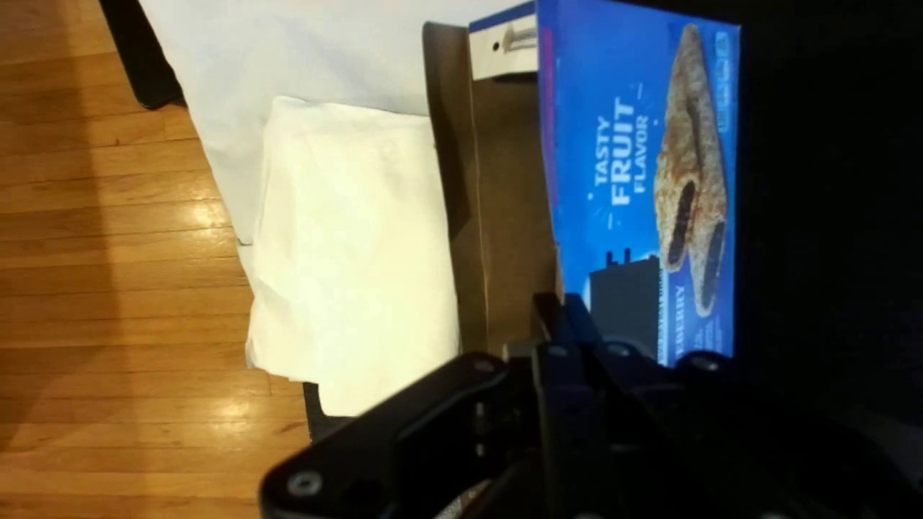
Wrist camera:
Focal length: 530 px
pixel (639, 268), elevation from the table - 0.134m.
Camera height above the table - 0.321m.
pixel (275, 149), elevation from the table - 0.032m.
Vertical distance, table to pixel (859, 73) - 0.000m.
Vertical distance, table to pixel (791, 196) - 0.000m.
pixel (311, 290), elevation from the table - 0.037m.
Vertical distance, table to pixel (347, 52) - 0.031m.
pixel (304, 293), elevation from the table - 0.037m.
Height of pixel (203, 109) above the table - 0.022m.
